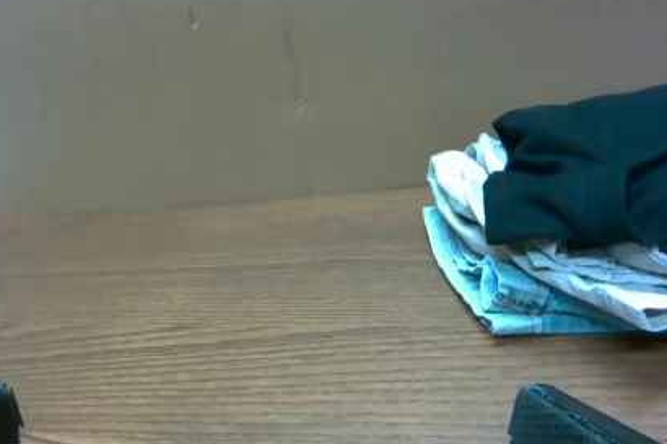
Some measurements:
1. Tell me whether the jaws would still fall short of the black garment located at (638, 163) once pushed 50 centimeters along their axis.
no
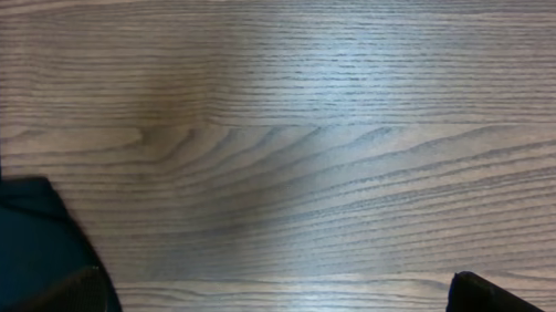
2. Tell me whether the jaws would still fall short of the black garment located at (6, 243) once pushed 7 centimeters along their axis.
yes
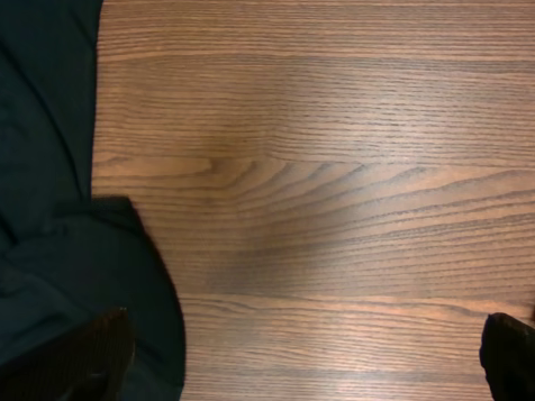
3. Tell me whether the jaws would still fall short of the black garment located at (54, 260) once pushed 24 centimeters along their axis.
no
